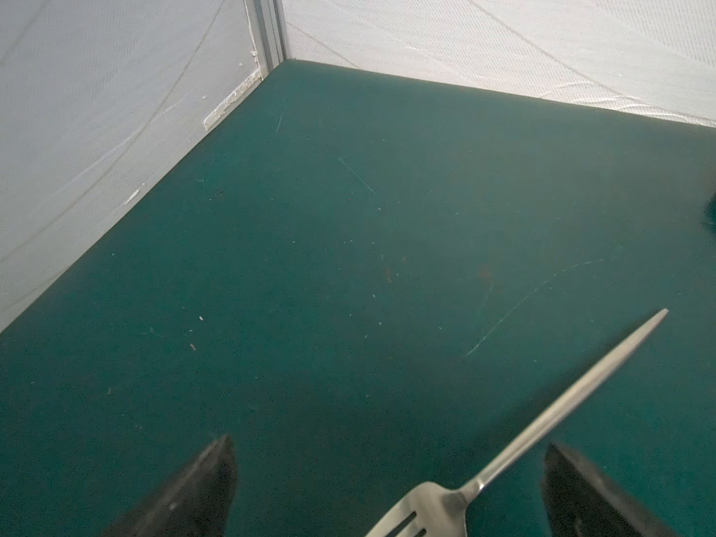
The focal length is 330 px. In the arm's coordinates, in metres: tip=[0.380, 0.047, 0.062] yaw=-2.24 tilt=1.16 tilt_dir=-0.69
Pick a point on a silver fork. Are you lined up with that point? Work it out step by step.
Silver fork: pixel (559, 405)
Spot straight below the gripper: (386, 497)
Error right in the image: about 0.086 m
Error up in the image: about 0.036 m
Image right, in the arm's axes = (cos(yaw), sin(yaw)) = (cos(-2.24), sin(-2.24)) = (-0.620, -0.784)
Image up, in the arm's axes = (-sin(yaw), cos(yaw)) = (0.784, -0.620)
Move = error right * image right + error up * image up = 0.086 * (-0.620, -0.784) + 0.036 * (0.784, -0.620) = (-0.025, -0.090) m
Target = tip + move = (0.380, 0.047) + (-0.025, -0.090) = (0.355, -0.043) m
Distance to move = sqrt((-0.025)^2 + (-0.090)^2) = 0.093 m
Lined up (within 0.02 m)? 0.093 >= 0.02, so no
